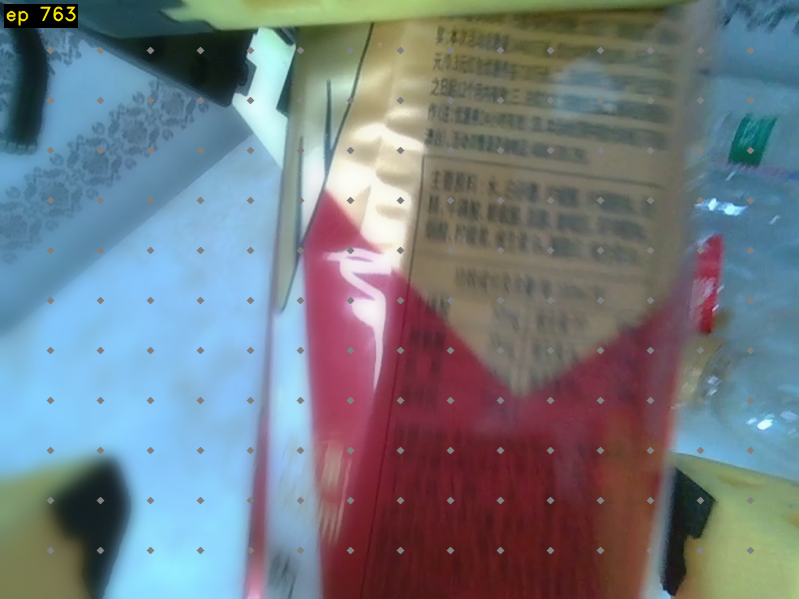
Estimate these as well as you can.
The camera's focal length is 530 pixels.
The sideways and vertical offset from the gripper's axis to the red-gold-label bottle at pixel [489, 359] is 13 mm to the right and 35 mm up.
